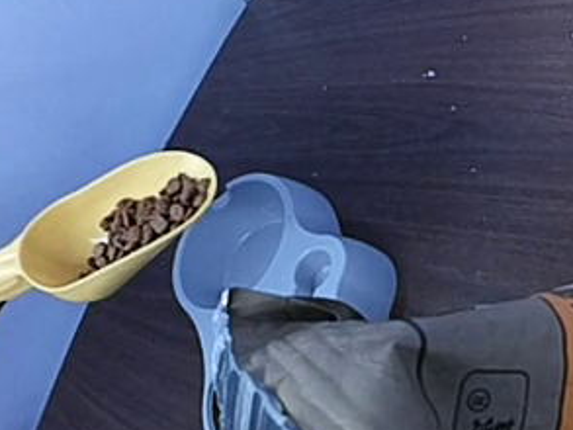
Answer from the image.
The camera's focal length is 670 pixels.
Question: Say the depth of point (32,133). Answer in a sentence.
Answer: The estimated depth of point (32,133) from the camera is 764 mm.

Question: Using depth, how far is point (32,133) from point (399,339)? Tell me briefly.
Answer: The distance separating point (32,133) and point (399,339) is roughly 742 mm.

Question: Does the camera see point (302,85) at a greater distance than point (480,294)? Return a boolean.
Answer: True

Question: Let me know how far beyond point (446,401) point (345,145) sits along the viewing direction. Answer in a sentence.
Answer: How much farther point (345,145) is than point (446,401) from the camera: 513 mm.

